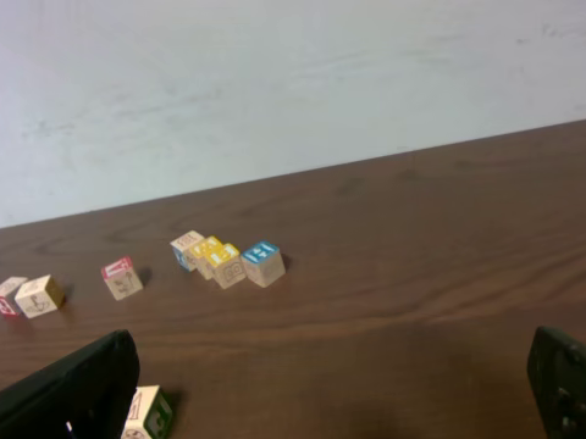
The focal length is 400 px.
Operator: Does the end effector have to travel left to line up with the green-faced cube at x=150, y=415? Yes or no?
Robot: Yes.
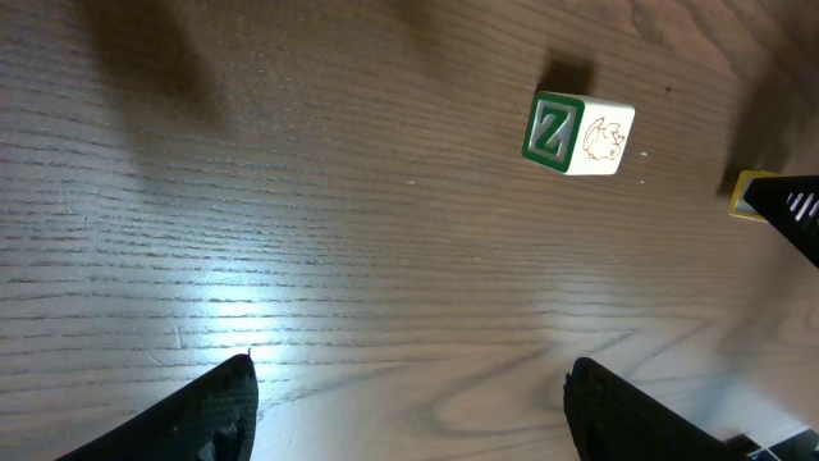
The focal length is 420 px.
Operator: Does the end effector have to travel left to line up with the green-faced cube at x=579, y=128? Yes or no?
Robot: No.
